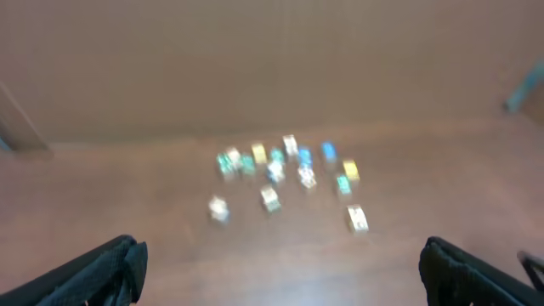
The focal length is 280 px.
larger camera distance the cubes at pixel [275, 172] or point [402, 258]: The cubes at pixel [275, 172]
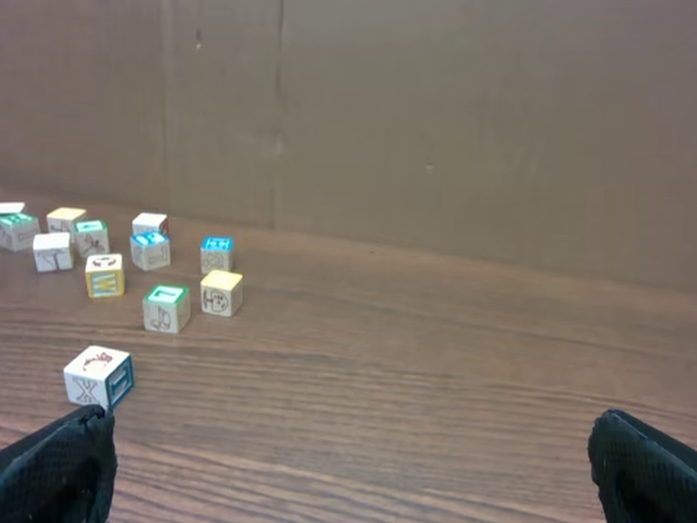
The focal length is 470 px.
larger camera distance point [537, 224] or the lone cube at pixel [99, 379]: Point [537, 224]
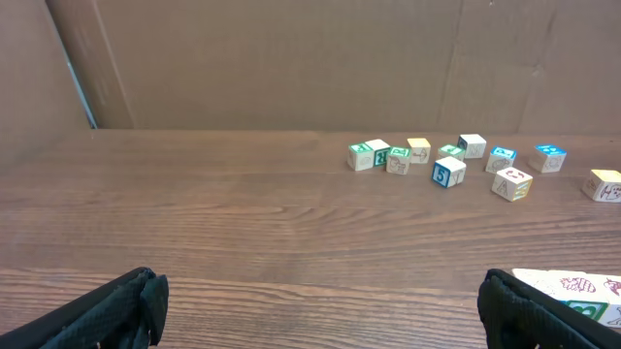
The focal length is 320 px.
larger camera distance the loose cubes at pixel [454, 163] or the cardboard wall at pixel [291, 58]: The cardboard wall
